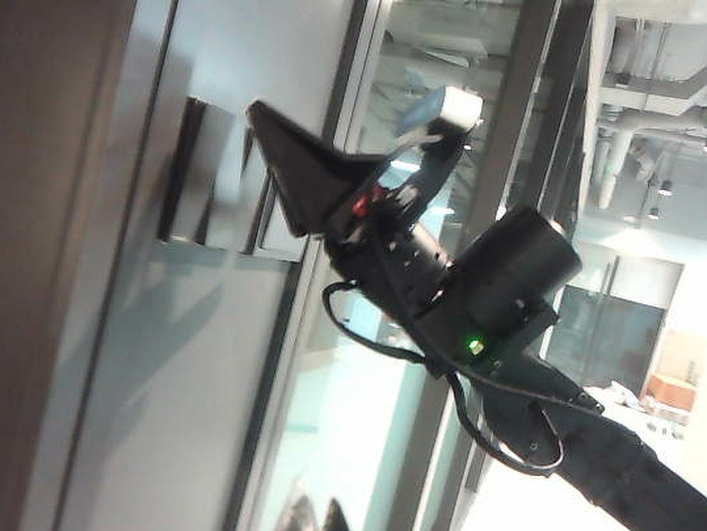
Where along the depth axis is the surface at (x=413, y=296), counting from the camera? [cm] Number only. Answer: 36.3
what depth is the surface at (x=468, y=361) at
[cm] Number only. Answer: 37.1
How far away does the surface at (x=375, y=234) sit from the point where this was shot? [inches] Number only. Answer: 13.6
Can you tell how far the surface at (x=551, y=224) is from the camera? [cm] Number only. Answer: 37.5
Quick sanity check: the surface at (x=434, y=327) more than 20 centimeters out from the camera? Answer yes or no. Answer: yes
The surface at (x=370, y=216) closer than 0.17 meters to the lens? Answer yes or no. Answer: no
